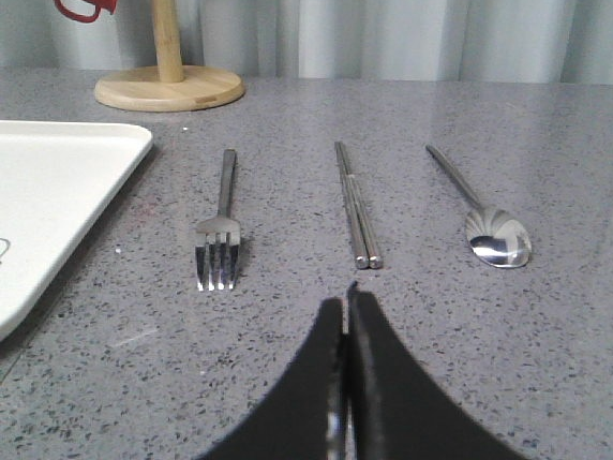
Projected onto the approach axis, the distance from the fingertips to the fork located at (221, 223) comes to seventeen centimetres.
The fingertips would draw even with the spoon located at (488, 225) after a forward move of nineteen centimetres.
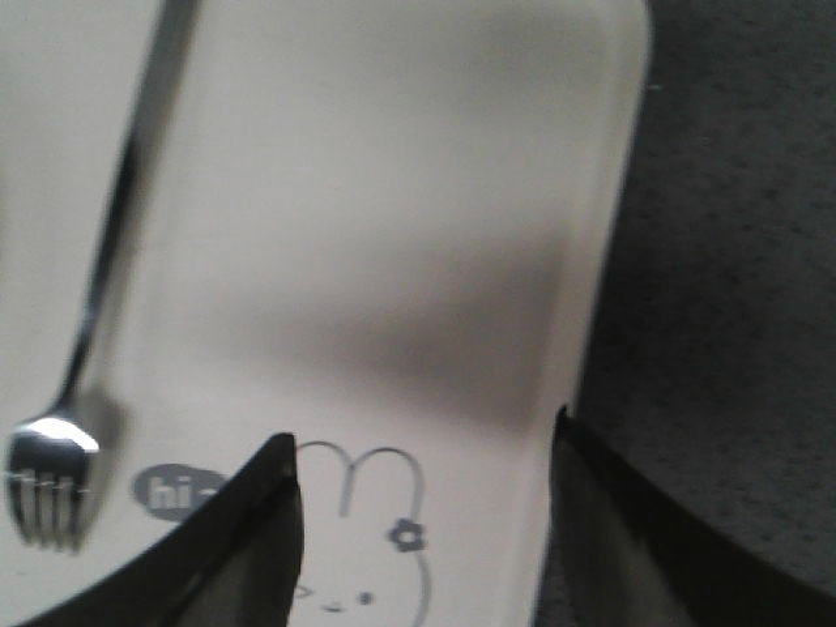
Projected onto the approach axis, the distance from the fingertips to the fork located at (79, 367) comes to eight centimetres.
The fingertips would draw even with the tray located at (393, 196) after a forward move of ten centimetres.
